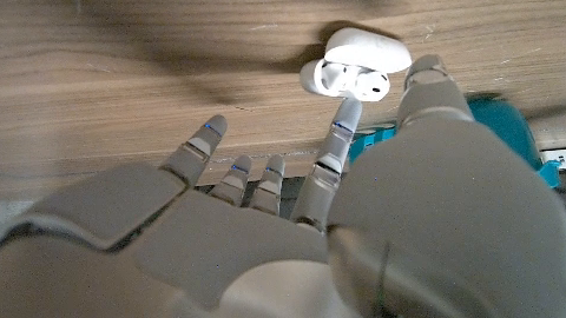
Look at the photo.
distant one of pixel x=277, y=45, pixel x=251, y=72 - Pixel x=251, y=72.
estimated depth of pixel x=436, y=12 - 5.8 inches.
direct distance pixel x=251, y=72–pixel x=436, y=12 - 4.6 inches.
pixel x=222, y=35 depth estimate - 5.8 inches.
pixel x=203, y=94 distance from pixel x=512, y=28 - 8.6 inches.
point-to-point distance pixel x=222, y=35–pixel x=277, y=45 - 1.3 inches.
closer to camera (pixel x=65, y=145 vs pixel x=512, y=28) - Pixel x=512, y=28.
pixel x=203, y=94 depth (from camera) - 8.2 inches.
